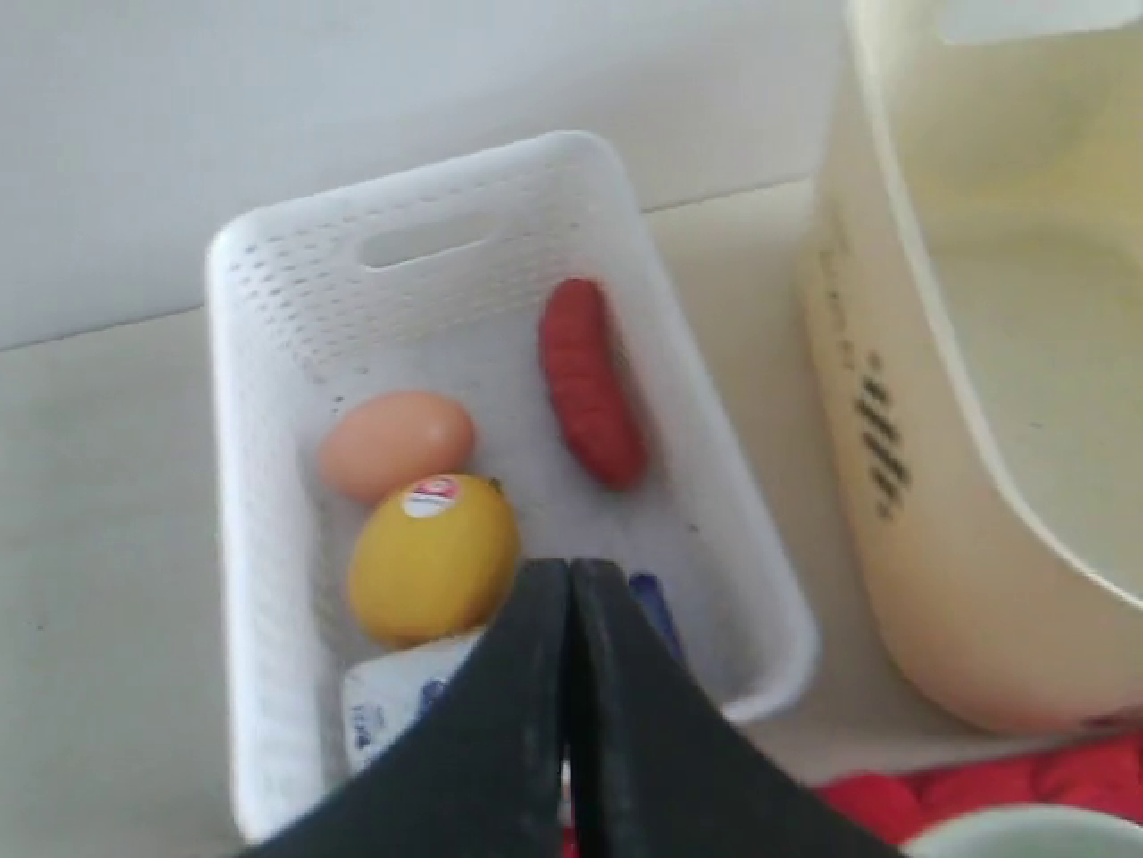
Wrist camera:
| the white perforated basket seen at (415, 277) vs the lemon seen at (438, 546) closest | lemon |
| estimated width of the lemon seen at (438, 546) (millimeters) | 58 |
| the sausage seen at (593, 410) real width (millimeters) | 27 |
